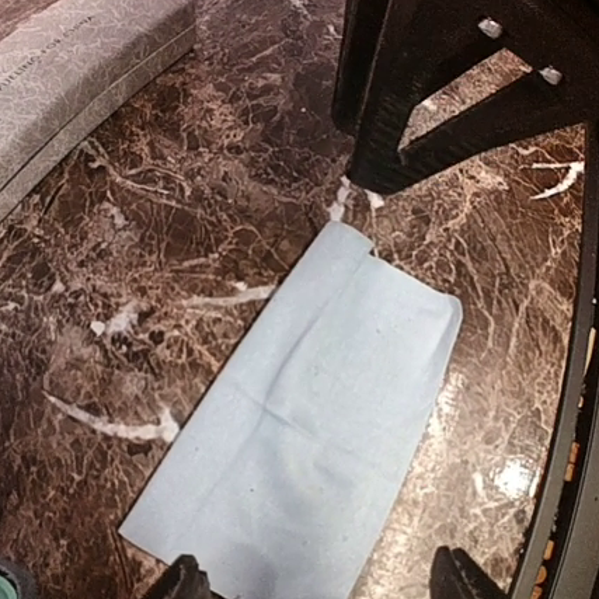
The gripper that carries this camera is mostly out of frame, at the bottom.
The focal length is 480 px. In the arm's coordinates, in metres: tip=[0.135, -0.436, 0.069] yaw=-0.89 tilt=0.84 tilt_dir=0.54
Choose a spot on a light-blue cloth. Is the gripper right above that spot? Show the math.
Light-blue cloth: at (274, 487)
Spot straight below the gripper: (295, 556)
Gap right in the image ≈ -0.007 m
Gap up in the image ≈ 0.023 m
Image right, in the arm's axes = (cos(yaw), sin(yaw)) = (cos(-0.89), sin(-0.89)) = (0.629, -0.777)
Image up, in the arm's axes = (-sin(yaw), cos(yaw)) = (0.777, 0.629)
Move = gap right × image right + gap up × image up = -0.007 × (0.629, -0.777) + 0.023 × (0.777, 0.629) = (0.013, 0.020) m
Goal = tip + move = (0.135, -0.436) + (0.013, 0.020) = (0.148, -0.416) m
Distance to move = √(0.013² + 0.020²) = 0.024 m
Lined up (within 0.02 m)? 0.024 ≥ 0.02, so no
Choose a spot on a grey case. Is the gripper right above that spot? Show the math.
Grey case: at (6, 121)
Spot straight below the gripper: (295, 556)
Gap right in the image ≈ -0.118 m
Gap up in the image ≈ 0.146 m
Image right, in the arm's axes = (cos(yaw), sin(yaw)) = (cos(-0.89), sin(-0.89)) = (0.629, -0.777)
Image up, in the arm's axes = (-sin(yaw), cos(yaw)) = (0.777, 0.629)
Move = gap right × image right + gap up × image up = -0.118 × (0.629, -0.777) + 0.146 × (0.777, 0.629) = (0.039, 0.184) m
Goal = tip + move = (0.135, -0.436) + (0.039, 0.184) = (0.174, -0.252) m
Distance to move = √(0.039² + 0.184²) = 0.188 m
Lined up (within 0.02 m)? 0.188 ≥ 0.02, so no
